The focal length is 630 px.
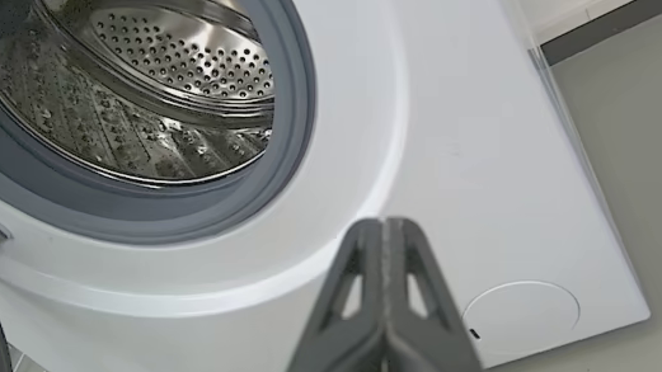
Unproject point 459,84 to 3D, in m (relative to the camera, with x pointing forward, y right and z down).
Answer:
(0.456, 0.093, -0.075)

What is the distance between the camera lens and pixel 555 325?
61.2cm

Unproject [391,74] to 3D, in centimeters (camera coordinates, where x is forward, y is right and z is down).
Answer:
(47.4, 4.5, -8.5)

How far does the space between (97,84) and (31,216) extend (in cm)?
35.0

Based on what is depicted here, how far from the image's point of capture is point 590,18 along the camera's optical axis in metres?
0.992

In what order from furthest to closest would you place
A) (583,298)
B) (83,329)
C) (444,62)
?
(83,329)
(583,298)
(444,62)

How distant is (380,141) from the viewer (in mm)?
514

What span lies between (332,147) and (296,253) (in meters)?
0.124

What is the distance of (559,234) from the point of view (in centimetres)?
53.7

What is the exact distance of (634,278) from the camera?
0.571 meters

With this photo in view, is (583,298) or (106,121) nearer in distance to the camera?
(583,298)

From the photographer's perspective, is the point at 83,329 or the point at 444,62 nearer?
the point at 444,62

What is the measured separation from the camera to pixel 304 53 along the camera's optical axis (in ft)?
1.573

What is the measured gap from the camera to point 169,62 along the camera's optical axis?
35.98 inches

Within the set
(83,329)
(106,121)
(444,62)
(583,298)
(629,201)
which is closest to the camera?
(444,62)

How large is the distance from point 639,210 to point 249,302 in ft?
1.579

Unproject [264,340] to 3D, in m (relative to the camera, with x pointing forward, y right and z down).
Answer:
(0.658, -0.070, 0.162)

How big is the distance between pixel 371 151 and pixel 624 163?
0.462 metres

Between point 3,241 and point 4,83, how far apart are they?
153mm

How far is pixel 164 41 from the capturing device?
897mm

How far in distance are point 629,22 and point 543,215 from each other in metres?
0.643

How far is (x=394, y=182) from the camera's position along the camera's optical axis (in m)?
0.517
